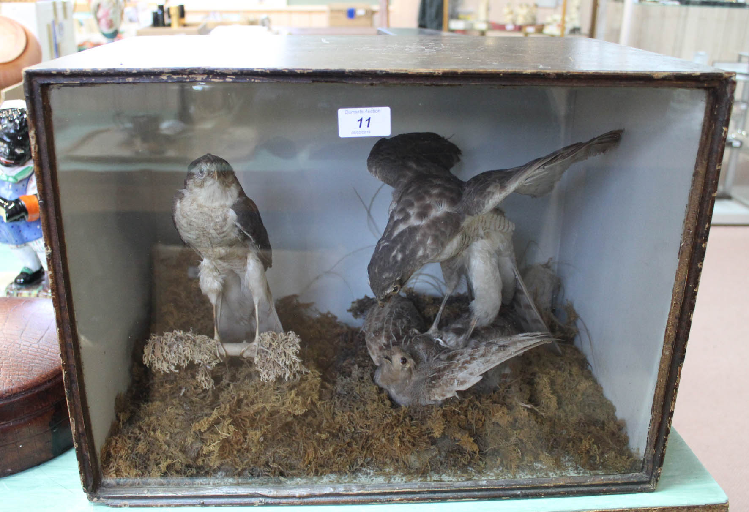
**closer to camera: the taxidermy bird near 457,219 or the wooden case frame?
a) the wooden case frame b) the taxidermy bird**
a

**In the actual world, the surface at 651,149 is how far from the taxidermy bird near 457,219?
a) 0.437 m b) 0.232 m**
b

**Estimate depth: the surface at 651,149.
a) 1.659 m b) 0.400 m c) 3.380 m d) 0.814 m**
d

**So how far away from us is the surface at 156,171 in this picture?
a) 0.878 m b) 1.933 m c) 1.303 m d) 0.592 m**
a

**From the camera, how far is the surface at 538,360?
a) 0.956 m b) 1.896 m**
a

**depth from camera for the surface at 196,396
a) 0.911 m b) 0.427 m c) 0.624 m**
a

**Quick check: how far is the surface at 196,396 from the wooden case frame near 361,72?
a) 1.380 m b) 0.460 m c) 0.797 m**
b

